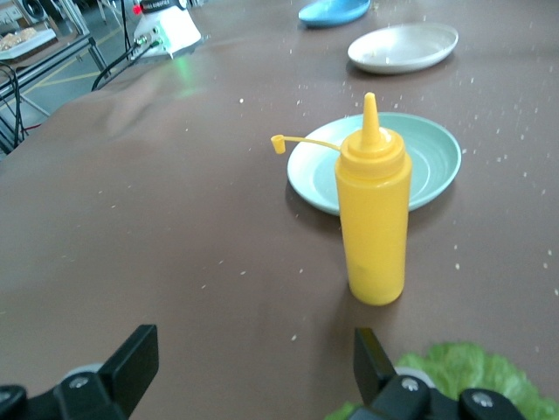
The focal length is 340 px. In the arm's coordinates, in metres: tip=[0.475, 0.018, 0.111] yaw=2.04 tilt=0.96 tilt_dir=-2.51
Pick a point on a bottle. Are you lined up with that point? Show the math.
Bottle: at (373, 164)
Where the gripper would land if it went straight down: (304, 411)
Error right in the image ≈ 0.072 m
Error up in the image ≈ 0.080 m
Image right, in the arm's axes = (cos(yaw), sin(yaw)) = (cos(2.04), sin(2.04)) = (-0.452, 0.892)
Image up, in the arm's axes = (-sin(yaw), cos(yaw)) = (-0.892, -0.452)
Move = error right × image right + error up × image up = 0.072 × (-0.452, 0.892) + 0.080 × (-0.892, -0.452) = (-0.104, 0.028) m
New position = tip + move = (0.475, 0.018) + (-0.104, 0.028) = (0.371, 0.046) m
Distance to move = √((-0.104)² + 0.028²) = 0.108 m
Lined up (within 0.02 m)? 0.108 ≥ 0.02, so no
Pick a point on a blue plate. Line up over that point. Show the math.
Blue plate: at (433, 149)
Where the gripper would land if it went straight down: (304, 411)
Error right in the image ≈ 0.177 m
Error up in the image ≈ 0.268 m
Image right, in the arm's axes = (cos(yaw), sin(yaw)) = (cos(2.04), sin(2.04)) = (-0.452, 0.892)
Image up, in the arm's axes = (-sin(yaw), cos(yaw)) = (-0.892, -0.452)
Move = error right × image right + error up × image up = 0.177 × (-0.452, 0.892) + 0.268 × (-0.892, -0.452) = (-0.319, 0.037) m
New position = tip + move = (0.475, 0.018) + (-0.319, 0.037) = (0.156, 0.055) m
Distance to move = √((-0.319)² + 0.037²) = 0.321 m
Lined up before moving (within 0.02 m)? 0.321 ≥ 0.02, so no
